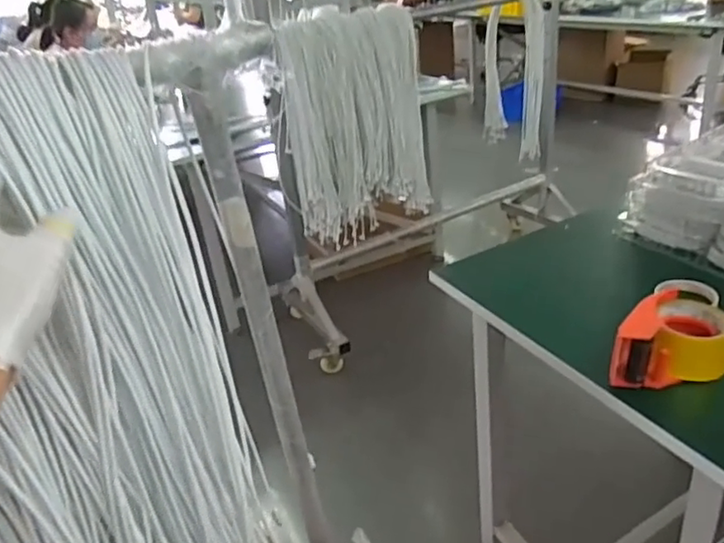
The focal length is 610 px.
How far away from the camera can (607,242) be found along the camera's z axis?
1116 mm

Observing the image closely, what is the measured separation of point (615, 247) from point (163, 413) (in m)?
0.885

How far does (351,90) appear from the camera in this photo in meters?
1.778

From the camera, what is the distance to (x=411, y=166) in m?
1.984

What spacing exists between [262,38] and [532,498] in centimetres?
107.9

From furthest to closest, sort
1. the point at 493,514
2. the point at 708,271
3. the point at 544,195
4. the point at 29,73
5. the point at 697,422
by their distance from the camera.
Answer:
the point at 544,195 > the point at 493,514 > the point at 708,271 > the point at 697,422 > the point at 29,73

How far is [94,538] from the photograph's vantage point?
1.618 feet

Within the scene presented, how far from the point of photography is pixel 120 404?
0.473 m

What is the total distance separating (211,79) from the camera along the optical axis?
1.609ft

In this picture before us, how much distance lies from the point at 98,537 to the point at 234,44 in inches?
16.32

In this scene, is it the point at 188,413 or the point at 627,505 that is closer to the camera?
the point at 188,413

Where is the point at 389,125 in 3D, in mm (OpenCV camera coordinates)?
(86, -460, 1899)

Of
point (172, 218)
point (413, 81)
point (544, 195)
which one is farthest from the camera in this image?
point (544, 195)

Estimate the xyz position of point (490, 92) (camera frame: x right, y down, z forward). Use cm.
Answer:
(48.9, -68.2, 229.5)

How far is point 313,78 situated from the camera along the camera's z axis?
1.720 m

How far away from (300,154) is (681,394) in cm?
128.0

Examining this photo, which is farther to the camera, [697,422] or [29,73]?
[697,422]

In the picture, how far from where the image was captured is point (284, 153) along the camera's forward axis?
1.785m

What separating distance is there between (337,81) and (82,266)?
144.0 centimetres

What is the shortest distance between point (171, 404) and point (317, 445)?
1588mm

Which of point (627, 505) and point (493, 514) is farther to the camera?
point (493, 514)

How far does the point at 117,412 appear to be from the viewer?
473 mm

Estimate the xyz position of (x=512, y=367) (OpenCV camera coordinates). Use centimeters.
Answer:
(31.5, 20.1, 127.3)
